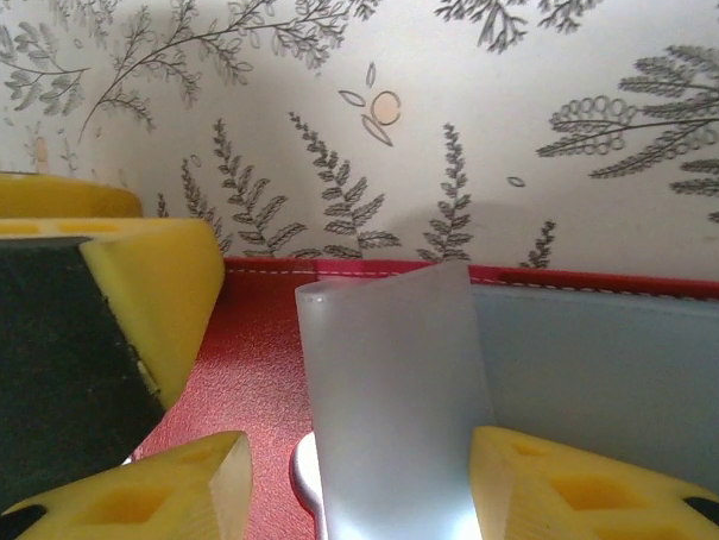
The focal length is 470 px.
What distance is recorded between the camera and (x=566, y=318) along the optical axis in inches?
3.44

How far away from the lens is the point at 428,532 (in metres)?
0.094

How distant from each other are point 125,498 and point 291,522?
6.8 centimetres

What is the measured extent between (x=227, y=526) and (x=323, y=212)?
0.233ft

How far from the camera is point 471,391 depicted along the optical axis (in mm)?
96

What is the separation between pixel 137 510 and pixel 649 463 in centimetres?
8.7

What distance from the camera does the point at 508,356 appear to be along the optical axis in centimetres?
9.4

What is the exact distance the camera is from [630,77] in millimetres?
77

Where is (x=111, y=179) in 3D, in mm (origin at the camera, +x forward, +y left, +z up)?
(170, 92, 34)

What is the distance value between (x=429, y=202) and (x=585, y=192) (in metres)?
0.031

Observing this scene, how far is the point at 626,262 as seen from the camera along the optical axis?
0.265 feet

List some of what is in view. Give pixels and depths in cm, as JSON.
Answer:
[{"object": "red leather", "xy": [228, 382], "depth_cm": 13.3}]

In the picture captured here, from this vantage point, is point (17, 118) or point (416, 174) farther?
point (17, 118)

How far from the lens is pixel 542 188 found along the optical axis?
0.087 m

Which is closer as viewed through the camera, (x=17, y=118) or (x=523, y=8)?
(x=523, y=8)

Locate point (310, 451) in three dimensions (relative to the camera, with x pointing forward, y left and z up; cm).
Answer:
(12.0, 1.3, -4.7)

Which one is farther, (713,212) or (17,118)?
(17,118)

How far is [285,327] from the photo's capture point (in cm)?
12.2
